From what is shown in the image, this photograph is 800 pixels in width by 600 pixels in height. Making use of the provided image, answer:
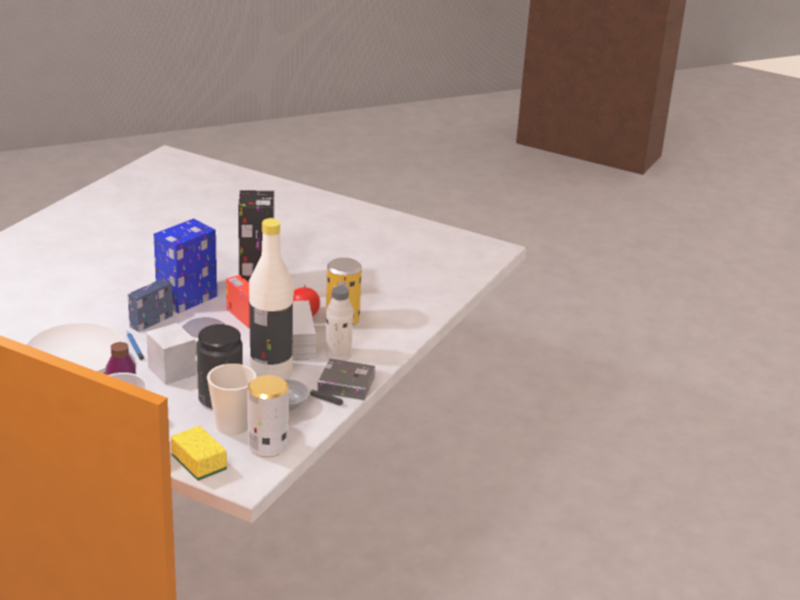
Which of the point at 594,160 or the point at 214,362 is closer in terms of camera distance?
the point at 214,362

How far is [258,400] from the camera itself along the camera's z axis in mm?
2124

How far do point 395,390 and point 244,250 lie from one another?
1.293 m

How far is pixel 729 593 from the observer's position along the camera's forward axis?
310.5 centimetres

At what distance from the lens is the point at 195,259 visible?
8.343ft

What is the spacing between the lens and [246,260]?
257.6cm

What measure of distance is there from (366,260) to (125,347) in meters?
0.714

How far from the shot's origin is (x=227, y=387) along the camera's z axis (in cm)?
224.9

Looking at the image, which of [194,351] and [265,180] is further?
[265,180]

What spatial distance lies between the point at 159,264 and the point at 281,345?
0.361m

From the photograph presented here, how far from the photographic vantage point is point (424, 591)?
10.036 feet

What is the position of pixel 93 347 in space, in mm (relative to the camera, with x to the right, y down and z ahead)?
(-558, 87, 2429)

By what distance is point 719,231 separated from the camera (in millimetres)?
4773

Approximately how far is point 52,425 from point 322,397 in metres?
0.592

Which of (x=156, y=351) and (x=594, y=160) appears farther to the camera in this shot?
(x=594, y=160)

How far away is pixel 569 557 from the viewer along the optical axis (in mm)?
3187

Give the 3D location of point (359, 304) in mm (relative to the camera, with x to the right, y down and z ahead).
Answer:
(-77, 9, 2545)
